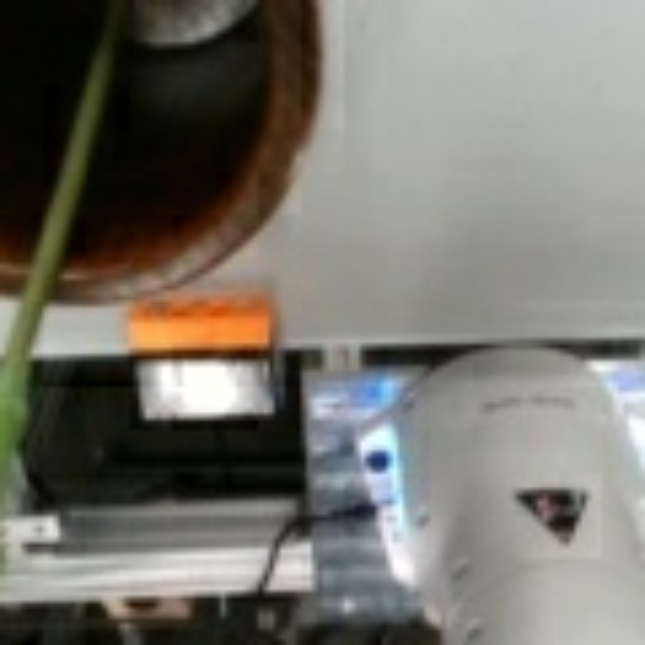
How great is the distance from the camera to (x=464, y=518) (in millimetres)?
426

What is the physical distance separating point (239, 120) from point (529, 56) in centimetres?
13.6

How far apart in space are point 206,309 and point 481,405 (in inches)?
7.63

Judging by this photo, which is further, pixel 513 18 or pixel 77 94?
pixel 513 18

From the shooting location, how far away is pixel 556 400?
1.517ft

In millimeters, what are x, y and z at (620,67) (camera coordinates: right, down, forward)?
(93, -96, 281)

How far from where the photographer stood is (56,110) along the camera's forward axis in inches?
7.88

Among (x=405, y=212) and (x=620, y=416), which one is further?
(x=620, y=416)

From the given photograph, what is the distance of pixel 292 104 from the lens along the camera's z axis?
0.134 m

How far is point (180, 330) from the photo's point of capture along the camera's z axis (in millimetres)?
329

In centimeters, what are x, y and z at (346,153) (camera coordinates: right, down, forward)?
(-0.1, -7.1, 29.8)

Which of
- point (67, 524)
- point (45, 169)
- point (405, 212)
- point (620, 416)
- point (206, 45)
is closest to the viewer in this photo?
point (45, 169)

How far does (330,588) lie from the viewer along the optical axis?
2.037 feet

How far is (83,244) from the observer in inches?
6.22

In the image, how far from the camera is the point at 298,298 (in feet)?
1.107

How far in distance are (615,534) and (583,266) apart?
15.3 centimetres

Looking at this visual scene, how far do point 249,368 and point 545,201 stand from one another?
0.445ft

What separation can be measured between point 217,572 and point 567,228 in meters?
0.438

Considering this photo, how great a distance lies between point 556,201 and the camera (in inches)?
12.29

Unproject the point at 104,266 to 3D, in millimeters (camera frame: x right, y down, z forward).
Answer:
(-45, -15, 151)

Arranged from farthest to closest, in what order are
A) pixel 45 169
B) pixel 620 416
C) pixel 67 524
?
pixel 67 524
pixel 620 416
pixel 45 169

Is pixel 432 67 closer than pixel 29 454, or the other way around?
pixel 432 67
